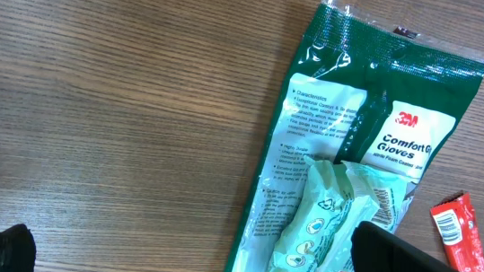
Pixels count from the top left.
If a robot misplaced the red packet located at 453,213 onto the package located at 380,91's location, which direction in the image fixes it, left or right?
Right
Measuring distance in pixels from the image's bottom edge, which of the red packet located at 453,213 or the package located at 380,91 is closer?
The red packet
If this photo were flipped left to right, would the red packet located at 453,213 appear to the right or left of the package located at 380,91?
Left
